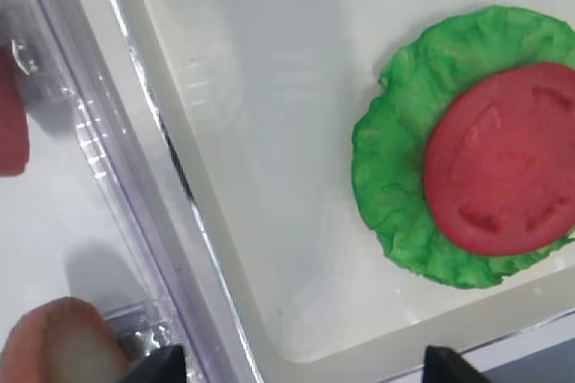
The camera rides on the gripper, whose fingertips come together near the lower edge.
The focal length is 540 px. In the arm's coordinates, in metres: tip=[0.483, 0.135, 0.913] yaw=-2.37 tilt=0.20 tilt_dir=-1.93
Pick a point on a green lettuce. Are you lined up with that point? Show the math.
Green lettuce: at (470, 47)
Going straight down, the gripper lands at: (247, 222)
Gap right in the picture ≈ 0.090 m
Gap up in the picture ≈ 0.073 m
Picture right, in the arm's axes = (cos(yaw), sin(yaw)) = (cos(-2.37), sin(-2.37)) = (-0.717, -0.697)
Picture up, in the arm's axes = (-sin(yaw), cos(yaw)) = (0.697, -0.717)
Move = gap right × picture right + gap up × picture up = 0.090 × (-0.717, -0.697) + 0.073 × (0.697, -0.717) = (-0.014, -0.115) m
New position = tip + move = (0.483, 0.135) + (-0.014, -0.115) = (0.469, 0.020) m
Length of the move = √((-0.014)² + (-0.115)²) = 0.116 m
Lined up (within 0.02 m)? 0.116 ≥ 0.02, so no
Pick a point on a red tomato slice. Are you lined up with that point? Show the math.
Red tomato slice: at (518, 158)
Going straight down, the gripper lands at: (247, 222)
Gap right in the picture ≈ 0.110 m
Gap up in the picture ≈ 0.030 m
Picture right, in the arm's axes = (cos(yaw), sin(yaw)) = (cos(-2.37), sin(-2.37)) = (-0.717, -0.697)
Picture up, in the arm's axes = (-sin(yaw), cos(yaw)) = (0.697, -0.717)
Move = gap right × picture right + gap up × picture up = 0.110 × (-0.717, -0.697) + 0.030 × (0.697, -0.717) = (-0.058, -0.098) m
New position = tip + move = (0.483, 0.135) + (-0.058, -0.098) = (0.425, 0.037) m
Length of the move = √((-0.058)² + (-0.098)²) = 0.114 m
Lined up (within 0.02 m)? 0.114 ≥ 0.02, so no
